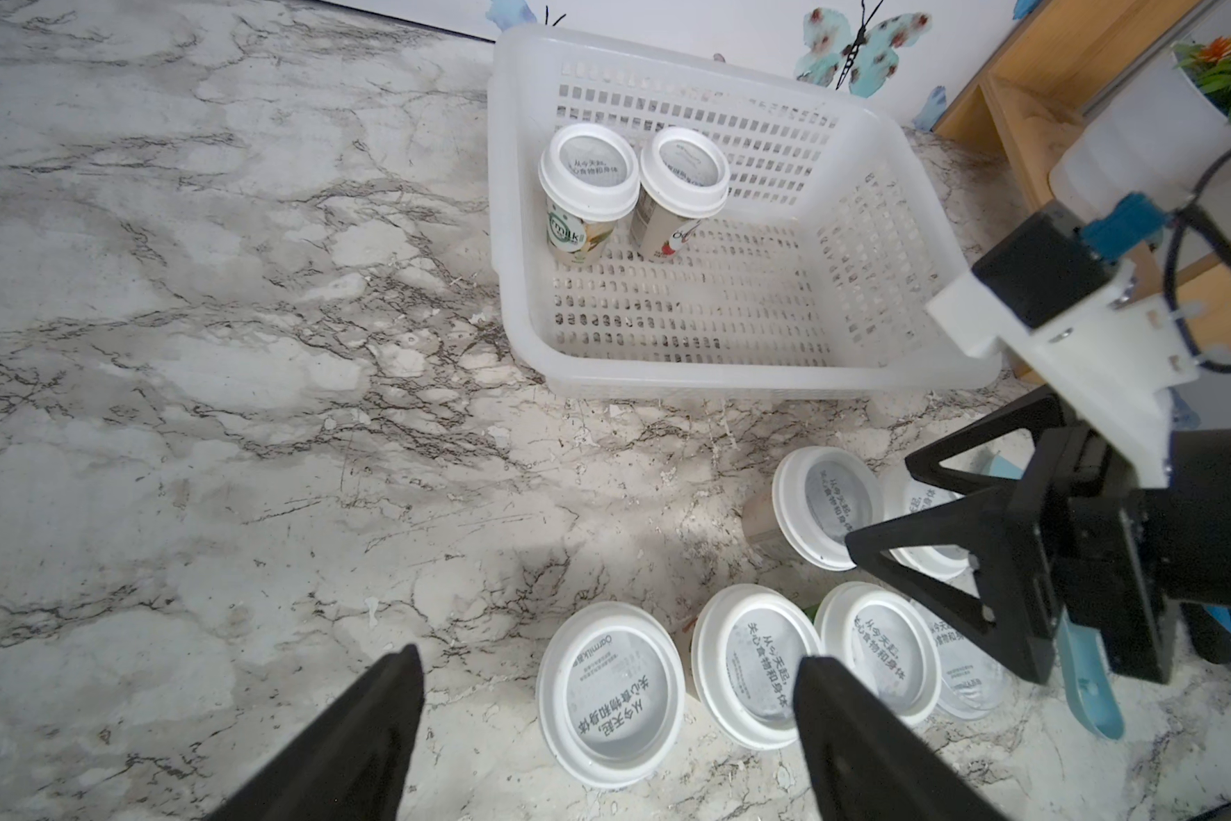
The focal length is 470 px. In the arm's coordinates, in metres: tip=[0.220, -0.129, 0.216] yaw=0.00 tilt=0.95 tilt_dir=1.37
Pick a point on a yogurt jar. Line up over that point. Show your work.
Yogurt jar: pixel (589, 162)
Spot straight below the gripper: (511, 664)
Error right in the picture ≈ 0.021 m
Error up in the picture ≈ 0.302 m
Picture right, in the arm's axes = (cos(yaw), sin(yaw)) = (cos(0.00), sin(0.00)) = (1.000, 0.000)
Picture up, in the arm's axes = (-sin(yaw), cos(yaw)) = (0.000, 1.000)
Move = error right × picture right + error up × picture up = 0.021 × (1.000, 0.000) + 0.302 × (0.000, 1.000) = (0.021, 0.302) m
Goal = tip + move = (0.220, -0.129) + (0.021, 0.302) = (0.241, 0.173) m
Length of the move = √(0.021² + 0.302²) = 0.303 m
Already lined up (within 0.02 m)? 0.303 ≥ 0.02, so no
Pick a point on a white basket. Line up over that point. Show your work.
White basket: pixel (783, 309)
Spot straight below the gripper: (511, 664)
Error right in the picture ≈ 0.224 m
Error up in the picture ≈ 0.273 m
Picture right, in the arm's axes = (cos(yaw), sin(yaw)) = (cos(0.00), sin(0.00)) = (1.000, 0.000)
Picture up, in the arm's axes = (-sin(yaw), cos(yaw)) = (0.000, 1.000)
Move = error right × picture right + error up × picture up = 0.224 × (1.000, 0.000) + 0.273 × (0.000, 1.000) = (0.224, 0.273) m
Goal = tip + move = (0.220, -0.129) + (0.224, 0.273) = (0.444, 0.144) m
Length of the move = √(0.224² + 0.273²) = 0.353 m
Already lined up (within 0.02 m)? 0.353 ≥ 0.02, so no
